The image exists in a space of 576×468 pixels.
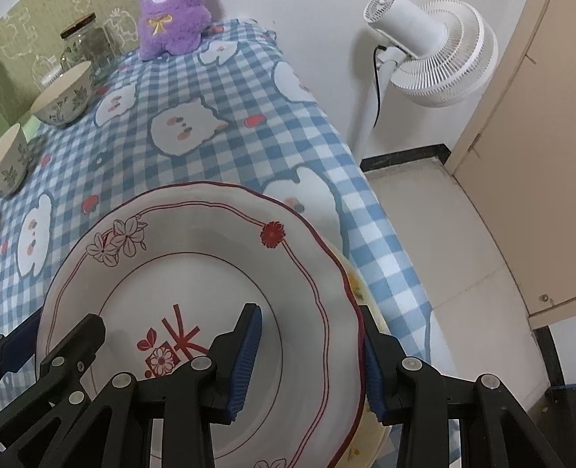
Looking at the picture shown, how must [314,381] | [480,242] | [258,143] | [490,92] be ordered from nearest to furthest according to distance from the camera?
[314,381] → [258,143] → [490,92] → [480,242]

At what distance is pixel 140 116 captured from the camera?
281 mm

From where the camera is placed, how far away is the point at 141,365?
11.7 centimetres

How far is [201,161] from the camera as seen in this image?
0.236 metres

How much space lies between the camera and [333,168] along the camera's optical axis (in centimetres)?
22.7

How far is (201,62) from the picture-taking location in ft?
1.089

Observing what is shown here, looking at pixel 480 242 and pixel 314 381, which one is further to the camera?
pixel 480 242

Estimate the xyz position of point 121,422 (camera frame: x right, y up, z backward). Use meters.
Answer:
(-0.045, -0.049, -0.048)

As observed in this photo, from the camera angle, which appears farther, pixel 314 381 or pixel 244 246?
pixel 244 246

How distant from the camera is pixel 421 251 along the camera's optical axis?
96.0cm

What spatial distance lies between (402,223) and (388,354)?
103.3 centimetres

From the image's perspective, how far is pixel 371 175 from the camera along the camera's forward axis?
112.6 cm

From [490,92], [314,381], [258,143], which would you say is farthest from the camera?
[490,92]

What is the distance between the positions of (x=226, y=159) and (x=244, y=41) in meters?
0.251

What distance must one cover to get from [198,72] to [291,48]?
32.8 cm

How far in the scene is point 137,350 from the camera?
4.77 inches

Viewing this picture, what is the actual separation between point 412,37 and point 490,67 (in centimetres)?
16.2

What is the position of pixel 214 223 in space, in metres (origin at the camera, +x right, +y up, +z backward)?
(-0.039, 0.005, -0.139)

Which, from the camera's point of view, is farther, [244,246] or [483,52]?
[483,52]

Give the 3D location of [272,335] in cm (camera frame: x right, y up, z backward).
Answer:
(-0.8, -4.7, -12.0)

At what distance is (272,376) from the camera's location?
11.0cm

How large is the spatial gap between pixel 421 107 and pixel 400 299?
950mm
